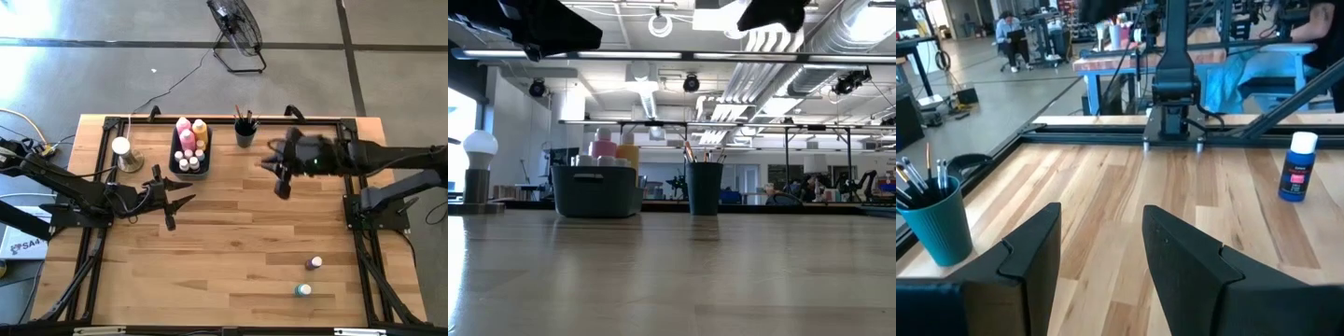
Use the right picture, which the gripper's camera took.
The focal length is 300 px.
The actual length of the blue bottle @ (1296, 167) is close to 10.1 cm.
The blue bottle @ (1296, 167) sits 41.4 cm from the camera.
